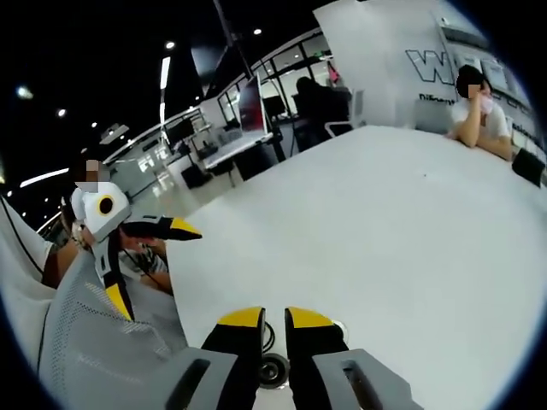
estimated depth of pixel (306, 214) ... 34.9 centimeters
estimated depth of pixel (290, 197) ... 42.5 centimeters
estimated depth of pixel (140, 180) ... 385.0 centimeters
